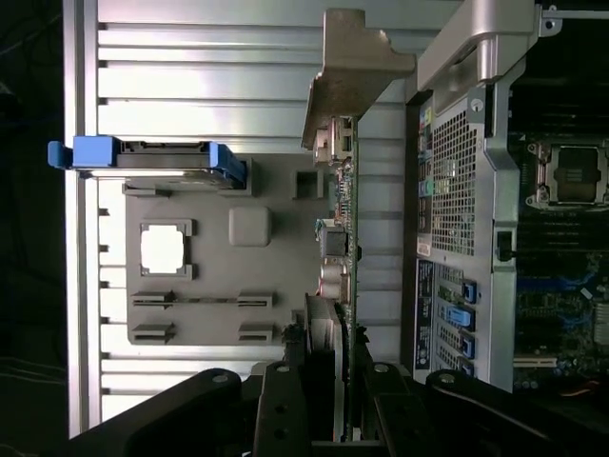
How much further from the camera does the surface at 233,124 appear to be than the surface at 196,383 in cm? Format: JSON
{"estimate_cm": 30.9}
What depth does the camera see the surface at 459,297 at in cm? Format: JSON
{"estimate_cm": 31.9}
Which is nearer in depth, the surface at 493,83 or the surface at 427,201? Format: JSON
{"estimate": "surface at 493,83"}
What depth would a depth sensor at the camera report for the surface at 286,208 in cm? Format: JSON
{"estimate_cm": 40.5}
Depth of the surface at 79,80 from the viewer in cm? Format: JSON
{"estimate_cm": 40.7}
